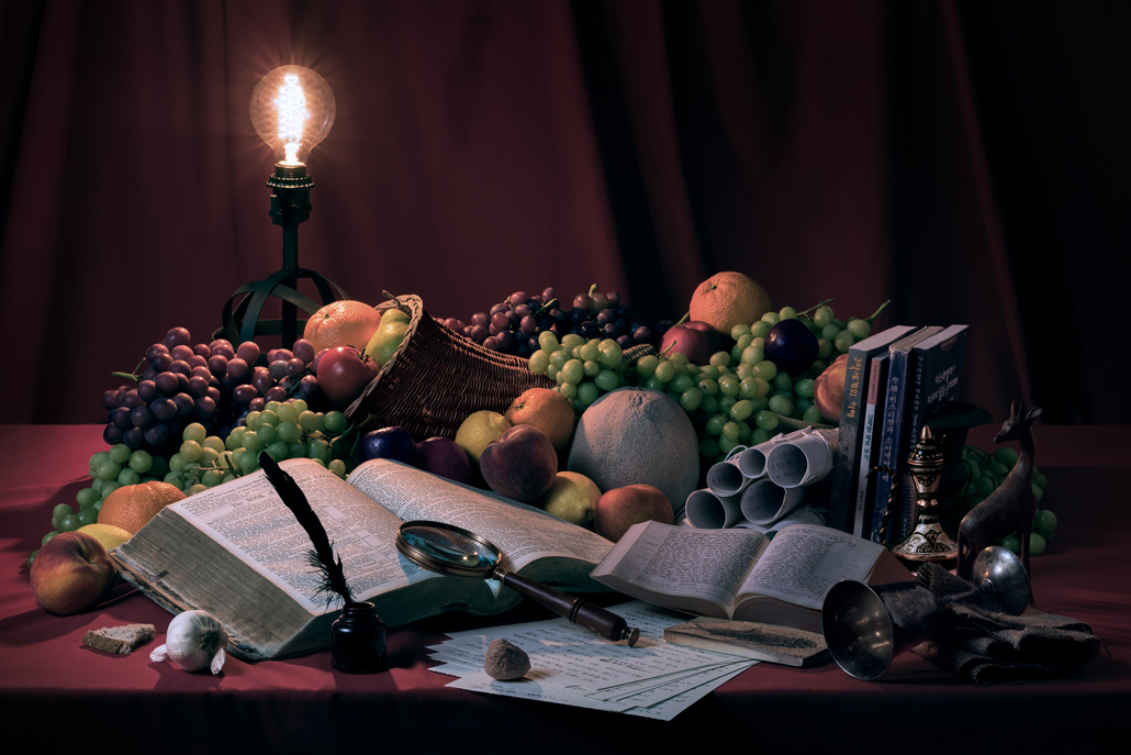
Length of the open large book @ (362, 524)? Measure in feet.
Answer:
around 1.5ft
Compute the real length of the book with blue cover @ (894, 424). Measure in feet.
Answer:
around 0.7ft
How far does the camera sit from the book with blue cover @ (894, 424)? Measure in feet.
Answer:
around 5.0ft
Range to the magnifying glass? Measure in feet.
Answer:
around 4.4ft
